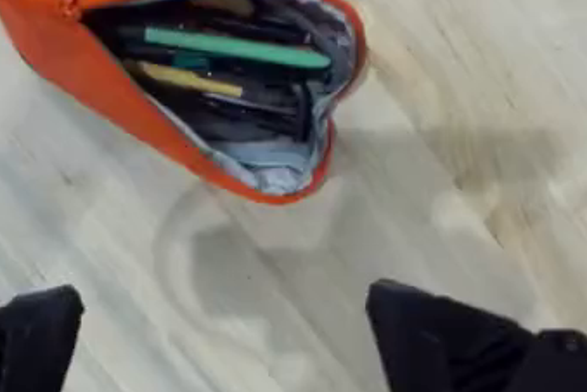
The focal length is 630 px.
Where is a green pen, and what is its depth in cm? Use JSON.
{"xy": [234, 47], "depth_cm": 38.0}
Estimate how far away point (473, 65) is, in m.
0.406
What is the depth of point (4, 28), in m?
0.393
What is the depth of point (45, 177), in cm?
45.2
